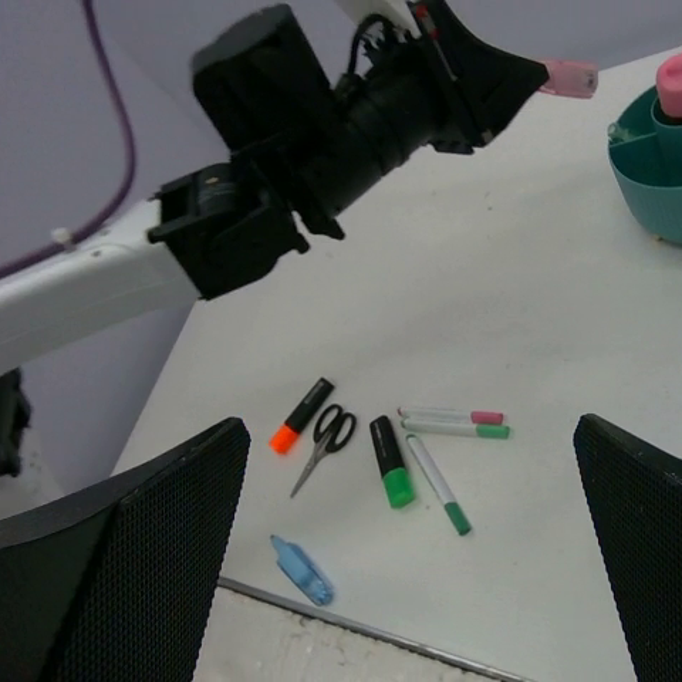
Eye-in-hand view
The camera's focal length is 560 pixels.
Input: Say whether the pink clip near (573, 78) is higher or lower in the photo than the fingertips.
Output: Higher.
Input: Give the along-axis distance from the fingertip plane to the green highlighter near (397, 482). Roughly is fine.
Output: 170 mm.
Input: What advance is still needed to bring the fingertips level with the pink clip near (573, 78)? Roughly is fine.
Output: 342 mm.
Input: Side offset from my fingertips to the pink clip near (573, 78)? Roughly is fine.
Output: Right: 119 mm.
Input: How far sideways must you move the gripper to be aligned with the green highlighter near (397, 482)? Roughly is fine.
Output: Left: 18 mm.
